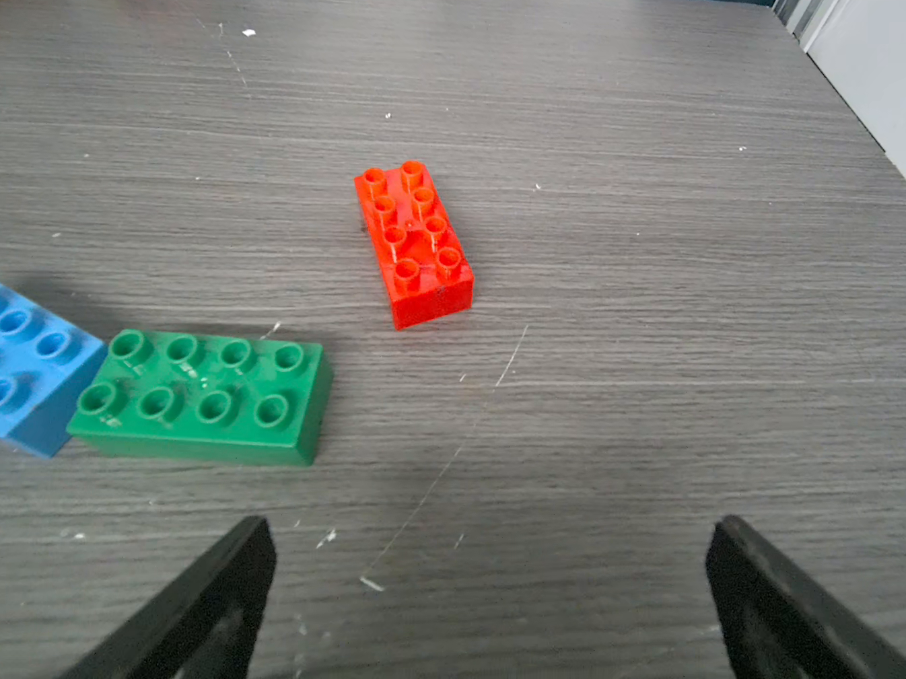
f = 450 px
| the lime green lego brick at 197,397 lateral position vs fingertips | 3.6 inches left |
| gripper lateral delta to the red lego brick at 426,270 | 1.1 inches left |
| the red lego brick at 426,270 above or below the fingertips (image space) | above |
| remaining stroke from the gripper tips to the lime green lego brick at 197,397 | 1.7 inches |
